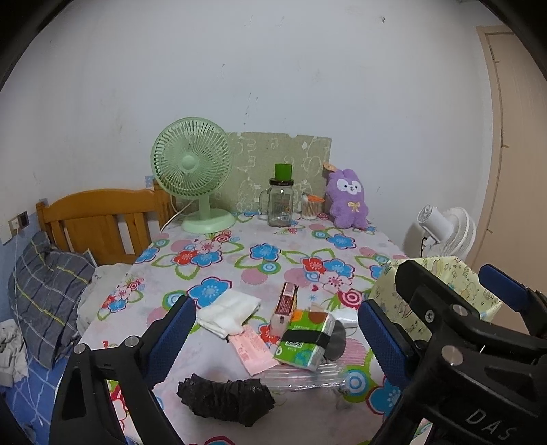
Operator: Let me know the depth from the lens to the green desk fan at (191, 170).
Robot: Approx. 46.4 cm.
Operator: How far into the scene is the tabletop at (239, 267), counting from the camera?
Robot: Approx. 44.4 cm.
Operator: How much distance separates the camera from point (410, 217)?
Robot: Approx. 83.1 cm.
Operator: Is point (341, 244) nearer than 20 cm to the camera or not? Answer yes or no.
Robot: No.
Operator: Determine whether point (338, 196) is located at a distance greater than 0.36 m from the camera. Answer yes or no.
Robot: Yes.
